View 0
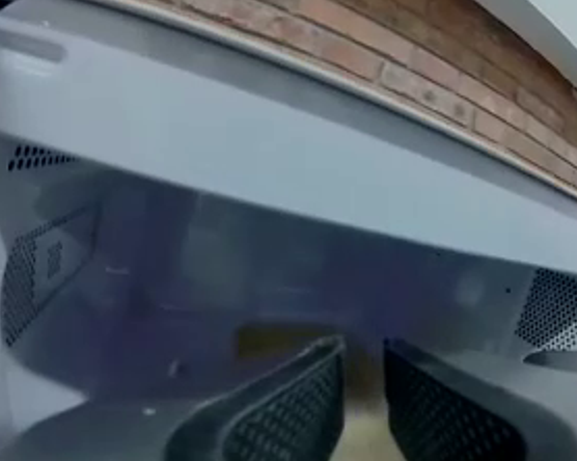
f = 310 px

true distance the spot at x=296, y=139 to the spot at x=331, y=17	533 mm
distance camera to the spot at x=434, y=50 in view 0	512 mm
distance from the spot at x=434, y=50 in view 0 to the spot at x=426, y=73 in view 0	55 mm
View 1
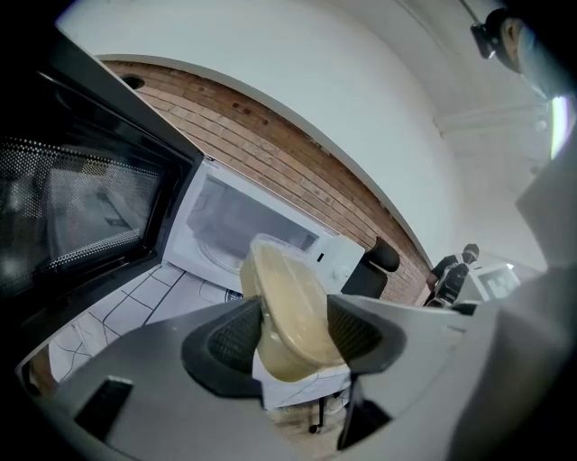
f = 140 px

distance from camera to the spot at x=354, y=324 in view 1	62 mm
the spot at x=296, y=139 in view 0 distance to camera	66 mm
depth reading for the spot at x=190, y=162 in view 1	176 mm
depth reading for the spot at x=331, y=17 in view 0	465 mm
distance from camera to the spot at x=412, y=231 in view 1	929 mm
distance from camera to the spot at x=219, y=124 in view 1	558 mm
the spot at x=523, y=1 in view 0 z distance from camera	385 mm
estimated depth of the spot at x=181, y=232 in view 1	248 mm
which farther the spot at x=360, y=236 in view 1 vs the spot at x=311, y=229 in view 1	The spot at x=360, y=236 in view 1
